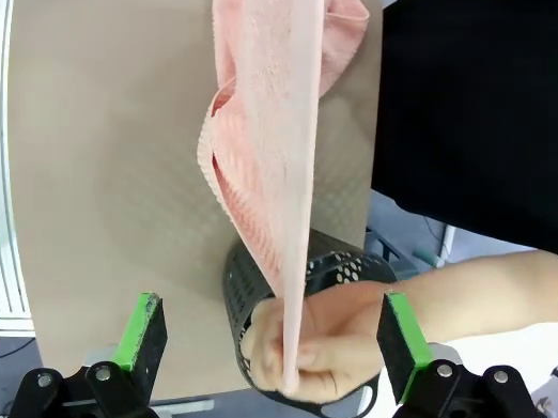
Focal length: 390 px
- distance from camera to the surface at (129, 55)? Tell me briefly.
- The surface at (129, 55) is at a depth of 19.3 in.
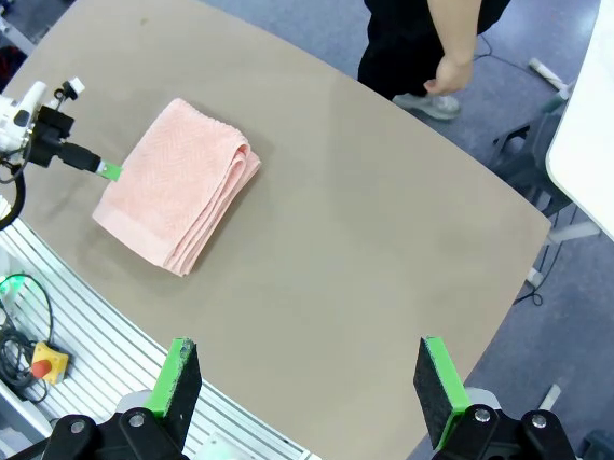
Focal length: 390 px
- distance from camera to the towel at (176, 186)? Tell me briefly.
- The towel at (176, 186) is at a depth of 24.3 in.
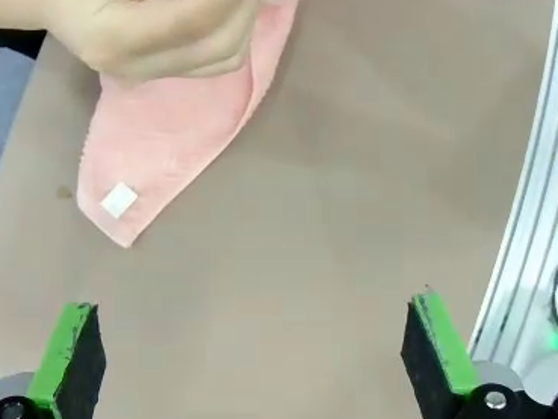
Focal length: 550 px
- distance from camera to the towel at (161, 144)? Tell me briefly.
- The towel at (161, 144) is at a depth of 24.3 in.
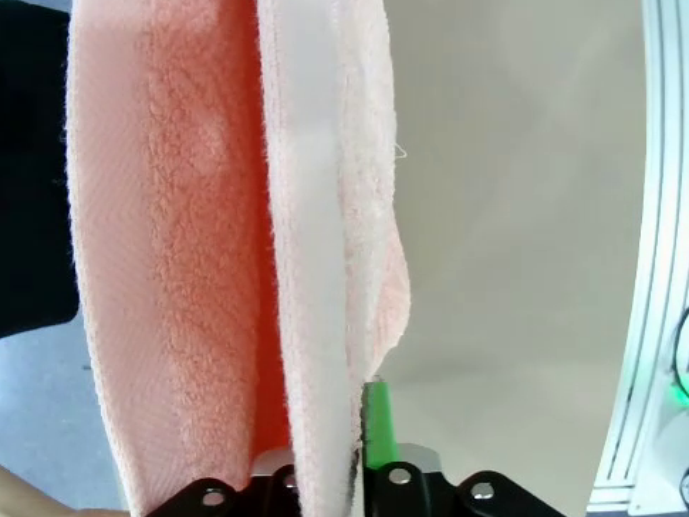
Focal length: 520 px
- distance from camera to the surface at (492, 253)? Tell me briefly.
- The surface at (492, 253) is at a depth of 19.1 in.
